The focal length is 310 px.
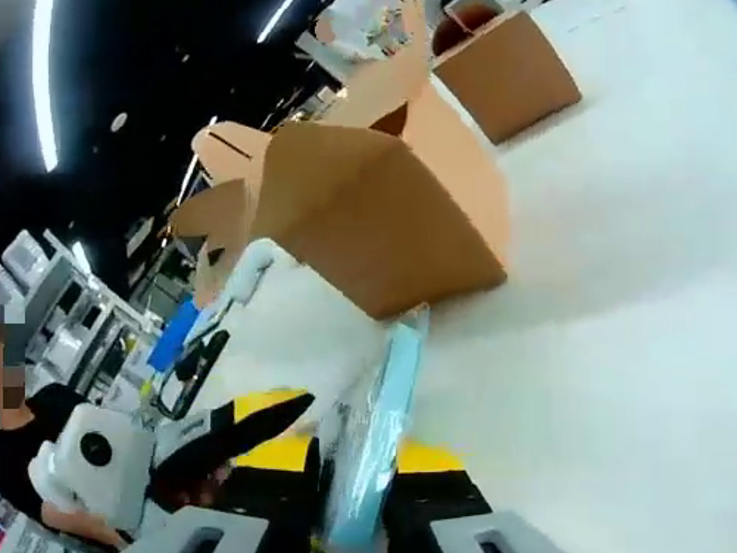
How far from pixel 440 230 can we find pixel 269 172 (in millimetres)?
72

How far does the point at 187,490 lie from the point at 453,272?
0.22 metres

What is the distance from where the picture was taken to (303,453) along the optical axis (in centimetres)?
8.6

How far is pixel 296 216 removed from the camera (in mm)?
134

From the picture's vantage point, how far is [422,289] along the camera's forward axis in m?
0.16

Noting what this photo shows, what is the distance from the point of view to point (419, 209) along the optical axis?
0.12m

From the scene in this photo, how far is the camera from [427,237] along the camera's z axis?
0.429 ft

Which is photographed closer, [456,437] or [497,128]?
[456,437]

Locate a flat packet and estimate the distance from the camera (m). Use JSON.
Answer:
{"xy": [372, 416], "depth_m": 0.081}

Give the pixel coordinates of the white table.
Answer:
[667,321]

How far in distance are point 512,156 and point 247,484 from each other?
0.24 meters

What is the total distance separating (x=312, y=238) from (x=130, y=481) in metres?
0.18

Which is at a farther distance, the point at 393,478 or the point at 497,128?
the point at 497,128

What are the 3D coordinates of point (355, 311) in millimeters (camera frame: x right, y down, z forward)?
(-9, 25, 223)

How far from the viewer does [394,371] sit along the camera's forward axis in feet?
0.30

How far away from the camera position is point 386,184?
0.11m

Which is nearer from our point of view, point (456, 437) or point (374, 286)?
point (456, 437)

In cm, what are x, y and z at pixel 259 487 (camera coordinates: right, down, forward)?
(-2.8, 5.5, 6.4)

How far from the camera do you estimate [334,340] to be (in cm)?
21.6
